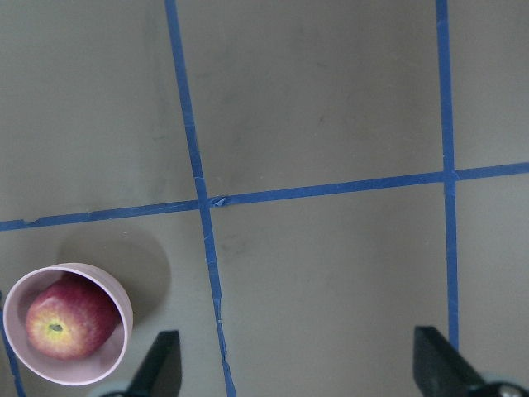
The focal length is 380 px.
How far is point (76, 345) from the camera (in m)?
0.34
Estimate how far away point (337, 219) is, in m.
0.37
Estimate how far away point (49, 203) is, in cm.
38.9
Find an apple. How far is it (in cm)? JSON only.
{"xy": [72, 318], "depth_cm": 33.9}
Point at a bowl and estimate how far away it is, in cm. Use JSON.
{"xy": [83, 371], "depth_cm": 37.5}
